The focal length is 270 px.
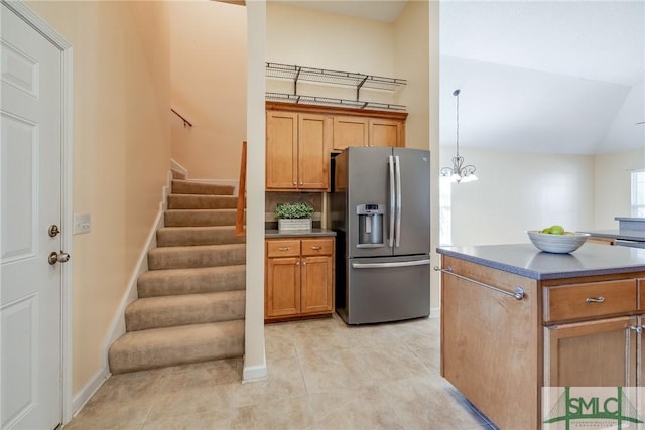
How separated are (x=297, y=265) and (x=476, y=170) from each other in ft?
17.7

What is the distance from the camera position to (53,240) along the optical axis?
147 centimetres

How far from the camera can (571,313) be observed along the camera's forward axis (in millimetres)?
1208

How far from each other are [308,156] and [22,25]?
2.36 m

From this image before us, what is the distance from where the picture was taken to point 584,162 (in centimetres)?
702

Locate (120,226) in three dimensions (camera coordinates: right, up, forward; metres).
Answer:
(-1.61, -0.09, 2.17)

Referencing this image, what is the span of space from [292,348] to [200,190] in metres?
2.61

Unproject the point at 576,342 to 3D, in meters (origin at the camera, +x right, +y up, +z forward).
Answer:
(1.16, -0.58, 1.24)

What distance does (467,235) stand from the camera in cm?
628

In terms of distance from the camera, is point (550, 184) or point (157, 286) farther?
point (550, 184)

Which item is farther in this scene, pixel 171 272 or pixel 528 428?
pixel 171 272

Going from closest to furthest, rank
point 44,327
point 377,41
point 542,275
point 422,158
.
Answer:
point 542,275 < point 44,327 < point 422,158 < point 377,41

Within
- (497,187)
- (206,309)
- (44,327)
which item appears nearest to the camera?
(44,327)

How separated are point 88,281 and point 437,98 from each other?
356 cm

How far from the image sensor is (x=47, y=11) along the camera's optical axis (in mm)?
1405

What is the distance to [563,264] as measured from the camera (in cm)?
130

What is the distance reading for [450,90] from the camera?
4910 millimetres

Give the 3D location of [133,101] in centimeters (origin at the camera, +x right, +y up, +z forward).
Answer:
(-168, 101, 242)

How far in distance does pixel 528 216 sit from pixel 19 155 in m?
8.44

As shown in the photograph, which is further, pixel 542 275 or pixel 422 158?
pixel 422 158

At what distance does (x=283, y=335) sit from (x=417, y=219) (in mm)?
1829

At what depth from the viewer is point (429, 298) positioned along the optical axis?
119 inches

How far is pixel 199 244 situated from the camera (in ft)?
9.90
